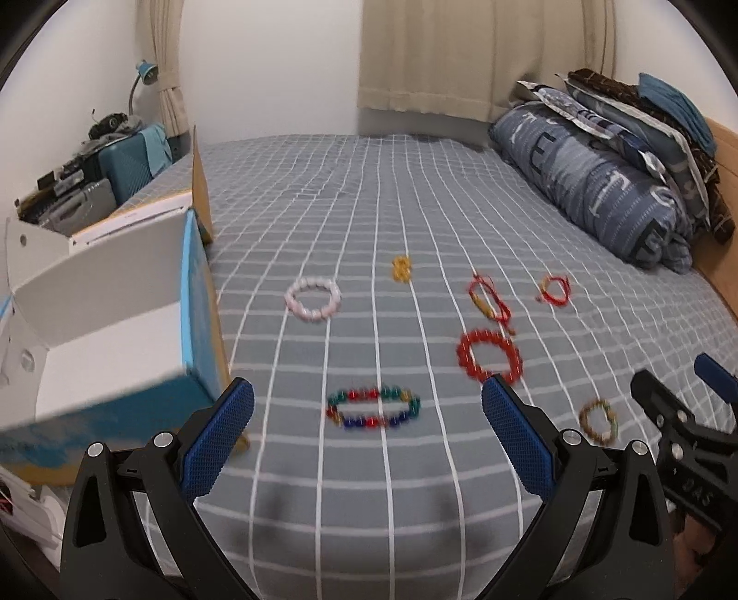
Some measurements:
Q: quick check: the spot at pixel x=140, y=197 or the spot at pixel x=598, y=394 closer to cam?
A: spot at pixel x=598, y=394
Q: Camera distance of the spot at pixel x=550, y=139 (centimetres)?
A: 65.5
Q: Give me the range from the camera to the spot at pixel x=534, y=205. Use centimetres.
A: 70.1
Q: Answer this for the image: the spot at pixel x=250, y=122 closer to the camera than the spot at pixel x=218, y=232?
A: no
